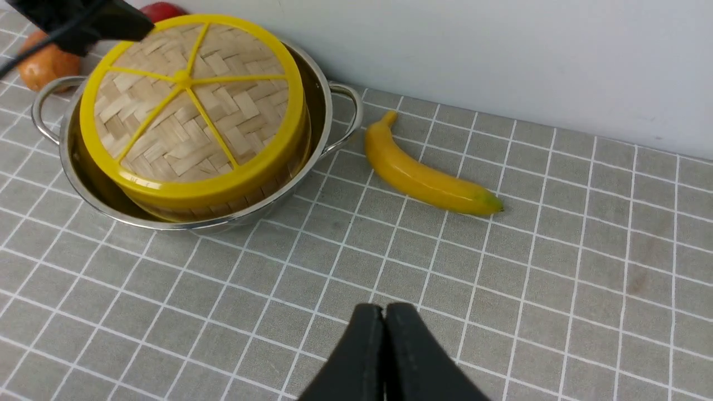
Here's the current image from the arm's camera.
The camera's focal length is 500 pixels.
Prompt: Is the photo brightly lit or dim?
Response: Dim

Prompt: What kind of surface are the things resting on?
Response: A gray tiled surface

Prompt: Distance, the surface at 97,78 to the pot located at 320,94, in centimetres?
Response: Approximately 23 cm

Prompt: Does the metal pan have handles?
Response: Yes, one on each side

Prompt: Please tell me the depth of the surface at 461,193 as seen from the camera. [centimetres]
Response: Approximately 54 cm

